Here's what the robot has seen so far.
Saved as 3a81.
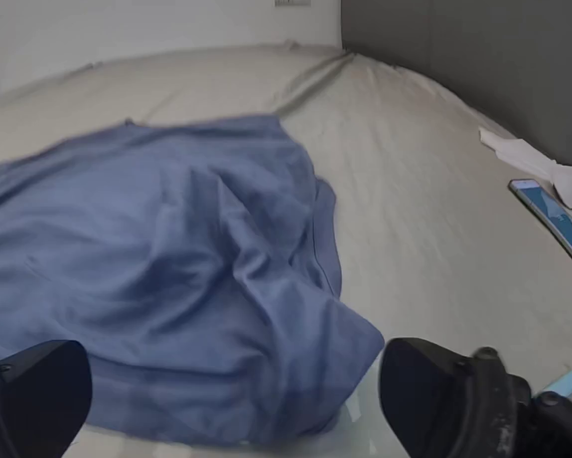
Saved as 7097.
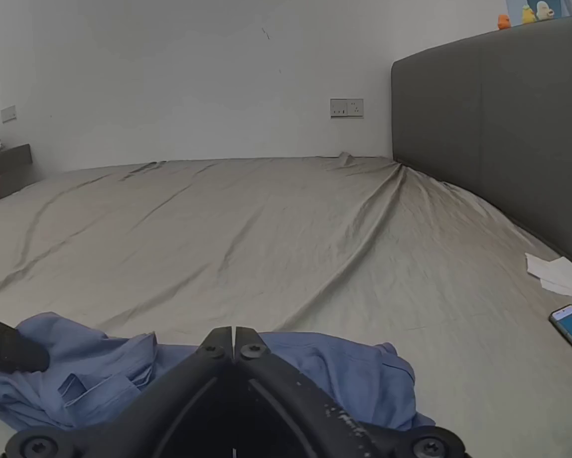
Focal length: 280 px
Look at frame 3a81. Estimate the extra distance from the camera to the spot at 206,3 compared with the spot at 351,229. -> 74.5 centimeters
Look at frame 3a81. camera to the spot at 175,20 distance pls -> 100.5 centimeters
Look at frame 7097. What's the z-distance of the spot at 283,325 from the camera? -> 35.4 centimeters
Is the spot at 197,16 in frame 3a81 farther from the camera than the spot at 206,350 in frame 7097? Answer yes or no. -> Yes
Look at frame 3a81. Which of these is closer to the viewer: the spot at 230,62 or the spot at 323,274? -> The spot at 323,274
